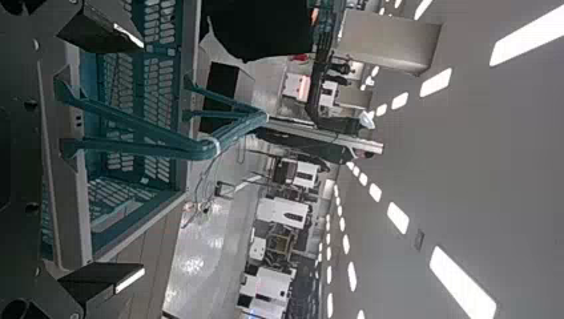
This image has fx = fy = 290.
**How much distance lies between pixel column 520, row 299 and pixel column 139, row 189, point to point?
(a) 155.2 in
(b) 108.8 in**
(b) 108.8 in

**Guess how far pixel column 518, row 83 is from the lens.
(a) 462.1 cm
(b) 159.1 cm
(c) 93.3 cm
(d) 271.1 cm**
(d) 271.1 cm

